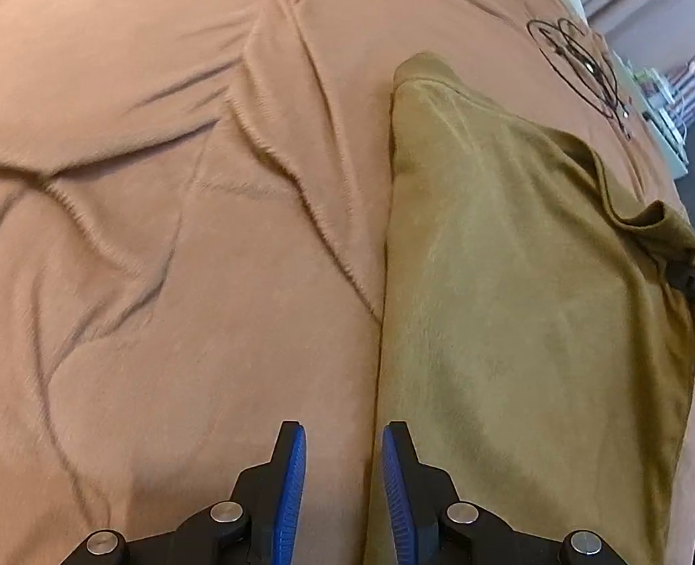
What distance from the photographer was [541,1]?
0.569 meters

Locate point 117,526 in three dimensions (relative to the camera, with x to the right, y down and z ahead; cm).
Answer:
(-7.5, 7.7, 10.0)

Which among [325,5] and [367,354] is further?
[325,5]

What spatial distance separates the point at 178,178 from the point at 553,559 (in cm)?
17.7

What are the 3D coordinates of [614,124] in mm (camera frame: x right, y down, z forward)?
(425, -265, 526)

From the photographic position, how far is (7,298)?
107mm

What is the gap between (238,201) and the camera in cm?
16.7

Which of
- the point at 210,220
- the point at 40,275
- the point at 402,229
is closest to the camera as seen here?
the point at 40,275

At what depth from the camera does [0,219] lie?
114 millimetres

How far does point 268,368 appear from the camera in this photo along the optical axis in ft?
0.482

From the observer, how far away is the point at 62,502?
3.70 inches

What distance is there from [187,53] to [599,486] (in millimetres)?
343

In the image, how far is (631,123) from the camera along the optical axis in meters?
0.603

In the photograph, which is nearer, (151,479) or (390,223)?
(151,479)

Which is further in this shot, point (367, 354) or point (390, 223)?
point (390, 223)

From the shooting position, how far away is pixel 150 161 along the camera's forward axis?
0.154 meters

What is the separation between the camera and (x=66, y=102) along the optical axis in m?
0.142

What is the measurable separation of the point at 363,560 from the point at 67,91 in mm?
241

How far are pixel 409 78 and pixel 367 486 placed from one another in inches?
9.11

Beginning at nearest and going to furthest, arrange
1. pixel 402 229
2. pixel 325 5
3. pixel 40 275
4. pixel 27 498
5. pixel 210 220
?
pixel 27 498 → pixel 40 275 → pixel 210 220 → pixel 402 229 → pixel 325 5

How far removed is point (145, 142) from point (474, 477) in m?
0.200

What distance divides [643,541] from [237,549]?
0.307 meters

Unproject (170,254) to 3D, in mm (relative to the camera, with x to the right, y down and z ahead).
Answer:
(-66, -12, 145)
